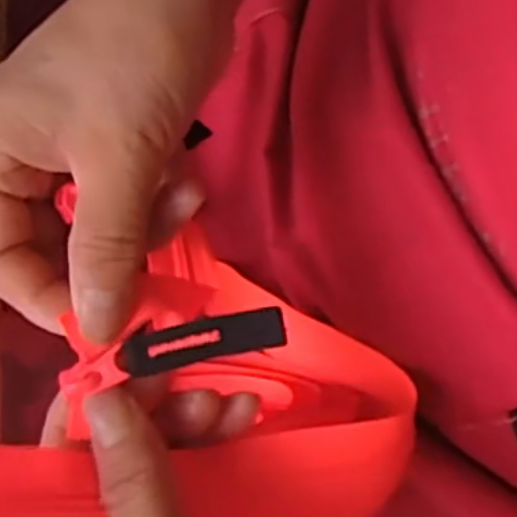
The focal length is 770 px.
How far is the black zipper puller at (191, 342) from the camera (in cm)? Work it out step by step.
Opposite edges: (115, 359), (284, 320)
Physical span ≈ 5.1 cm
Span in pixels = √((284 − 115)² + (359 − 320)²) = 173 px
Distance from the camera = focal length × physical span / span in pixels = 770 × 5.1 / 173 = 22.7 cm
